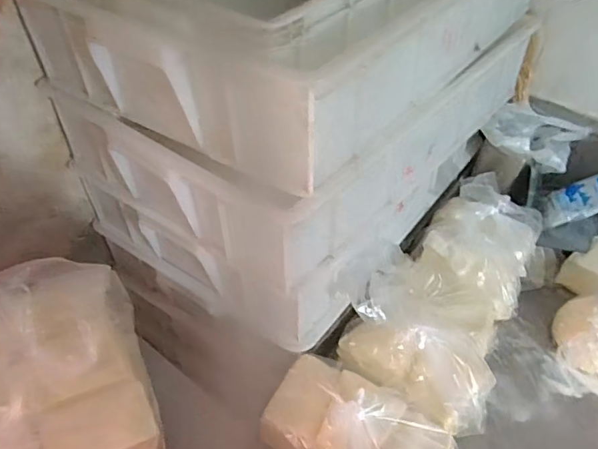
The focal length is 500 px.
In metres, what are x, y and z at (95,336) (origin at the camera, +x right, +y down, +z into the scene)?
(-0.203, 0.113, 0.494)

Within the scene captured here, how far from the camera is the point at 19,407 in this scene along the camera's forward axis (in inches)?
17.93

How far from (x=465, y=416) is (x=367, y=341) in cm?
15.1

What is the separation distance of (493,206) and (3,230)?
2.314ft

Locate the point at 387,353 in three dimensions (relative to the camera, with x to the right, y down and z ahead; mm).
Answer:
(110, 161, 610)

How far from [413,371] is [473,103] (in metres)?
0.40

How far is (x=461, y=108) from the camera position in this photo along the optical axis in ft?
2.28

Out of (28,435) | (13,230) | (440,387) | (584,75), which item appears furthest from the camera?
(584,75)

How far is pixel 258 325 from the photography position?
24.81 inches

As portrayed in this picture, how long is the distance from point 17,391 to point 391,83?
1.522ft

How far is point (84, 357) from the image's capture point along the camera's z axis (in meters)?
0.48

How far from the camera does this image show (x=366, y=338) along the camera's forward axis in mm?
620

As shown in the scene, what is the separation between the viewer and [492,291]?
0.74 metres

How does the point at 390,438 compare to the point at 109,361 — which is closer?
the point at 109,361

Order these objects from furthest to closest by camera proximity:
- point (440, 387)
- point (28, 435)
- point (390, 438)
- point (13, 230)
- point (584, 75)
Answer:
point (584, 75) → point (13, 230) → point (440, 387) → point (390, 438) → point (28, 435)

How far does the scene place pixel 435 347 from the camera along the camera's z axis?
60.5 centimetres

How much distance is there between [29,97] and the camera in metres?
0.64

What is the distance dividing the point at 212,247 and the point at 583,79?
2.255 ft

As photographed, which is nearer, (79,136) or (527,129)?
(79,136)

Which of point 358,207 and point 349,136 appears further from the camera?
point 358,207

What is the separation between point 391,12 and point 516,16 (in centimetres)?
34.8

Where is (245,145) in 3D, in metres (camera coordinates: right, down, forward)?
(-0.047, -0.070, 0.449)

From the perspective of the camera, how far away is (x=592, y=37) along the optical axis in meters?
0.79
